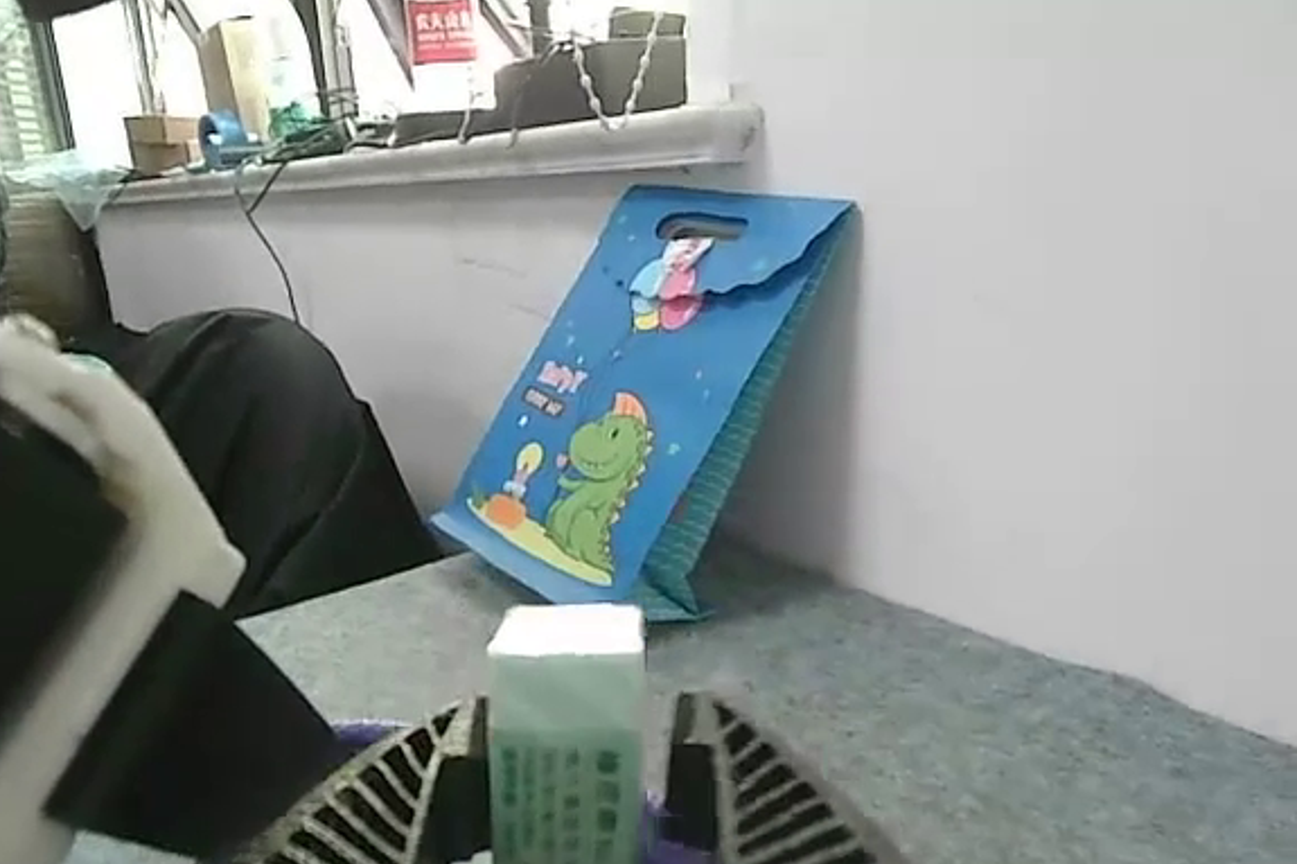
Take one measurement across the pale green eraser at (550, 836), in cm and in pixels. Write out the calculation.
Physical span ≈ 1.7 cm
Opposite edges: (490, 836), (639, 836)
Span in pixels = 639 − 490 = 149 px
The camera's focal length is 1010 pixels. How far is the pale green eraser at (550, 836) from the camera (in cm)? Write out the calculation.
Distance = focal length × physical span / span in pixels = 1010 × 1.7 / 149 = 11.5 cm
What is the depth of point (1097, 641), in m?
0.49
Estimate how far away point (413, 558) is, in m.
0.84
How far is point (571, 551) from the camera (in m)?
0.57
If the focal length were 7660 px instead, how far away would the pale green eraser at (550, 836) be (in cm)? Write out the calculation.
Distance = focal length × physical span / span in pixels = 7660 × 1.7 / 149 = 87.4 cm
